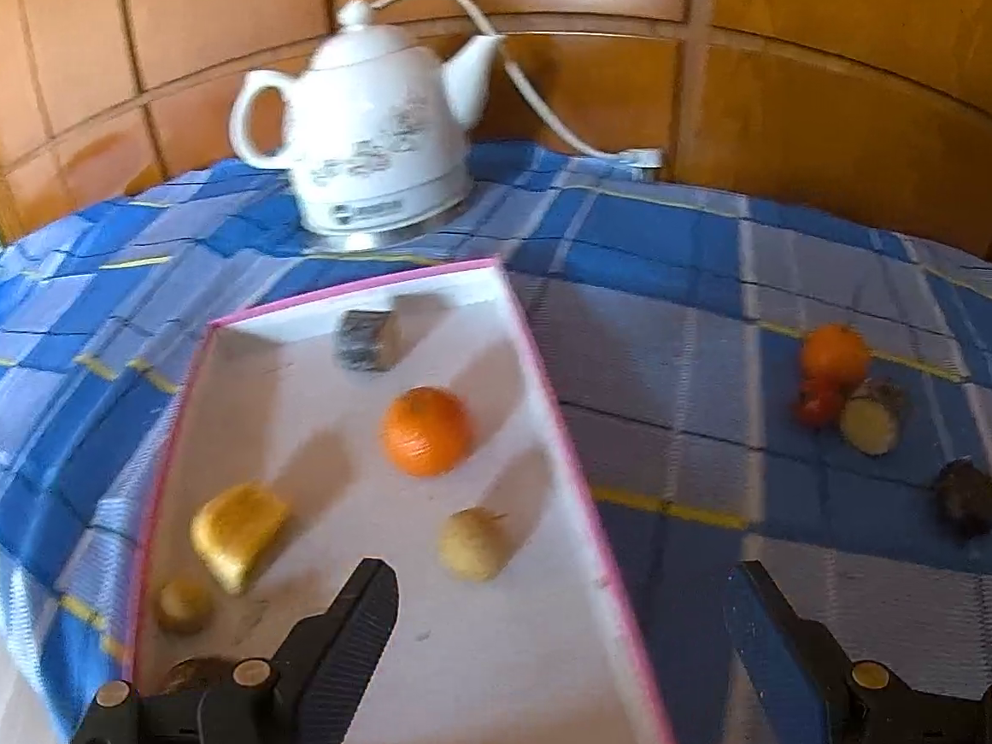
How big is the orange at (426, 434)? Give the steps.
Real size ≈ 3.8 cm
Opposite edges: (426, 387), (426, 477)
Apparent size = 477 − 387 = 90 px
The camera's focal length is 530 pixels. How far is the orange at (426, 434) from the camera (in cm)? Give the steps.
Distance from the camera = focal length × real size ÷ apparent size = 530 × 3.8 ÷ 90 = 22.4 cm
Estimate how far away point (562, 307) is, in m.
0.320
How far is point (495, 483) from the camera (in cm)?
23.0
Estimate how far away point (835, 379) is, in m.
0.270
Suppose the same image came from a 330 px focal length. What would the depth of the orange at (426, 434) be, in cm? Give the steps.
Distance from the camera = focal length × real size ÷ apparent size = 330 × 3.8 ÷ 90 = 13.9 cm
